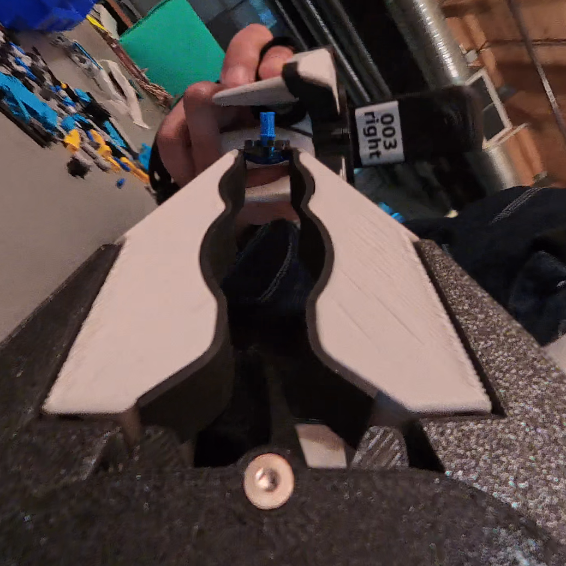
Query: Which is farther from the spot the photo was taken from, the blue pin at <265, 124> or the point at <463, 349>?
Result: the blue pin at <265, 124>
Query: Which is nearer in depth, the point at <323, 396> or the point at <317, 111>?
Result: the point at <323, 396>
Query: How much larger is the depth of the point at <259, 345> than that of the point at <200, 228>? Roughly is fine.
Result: around 35 cm
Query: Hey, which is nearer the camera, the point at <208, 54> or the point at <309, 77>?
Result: the point at <309, 77>
